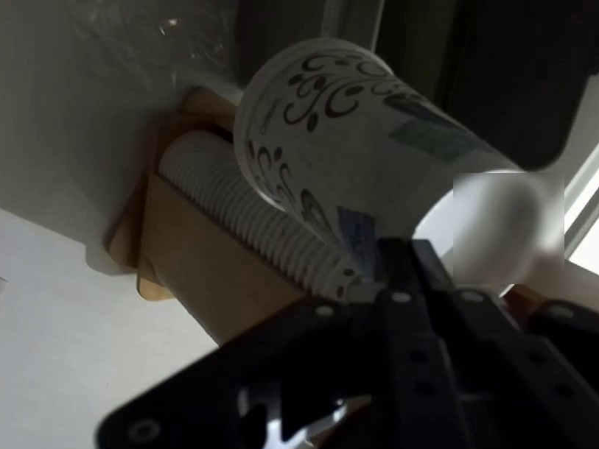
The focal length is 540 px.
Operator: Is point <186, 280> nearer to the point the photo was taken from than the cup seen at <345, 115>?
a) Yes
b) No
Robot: b)
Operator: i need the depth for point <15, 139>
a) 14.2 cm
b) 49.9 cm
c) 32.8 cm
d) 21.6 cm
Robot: b)
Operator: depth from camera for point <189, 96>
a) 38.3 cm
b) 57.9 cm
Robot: b)
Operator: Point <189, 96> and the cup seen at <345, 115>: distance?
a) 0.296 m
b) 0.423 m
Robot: b)
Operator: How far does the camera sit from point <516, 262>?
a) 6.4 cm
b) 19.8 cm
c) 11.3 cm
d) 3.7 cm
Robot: b)
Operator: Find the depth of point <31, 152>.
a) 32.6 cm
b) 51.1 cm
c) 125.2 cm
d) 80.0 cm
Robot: b)
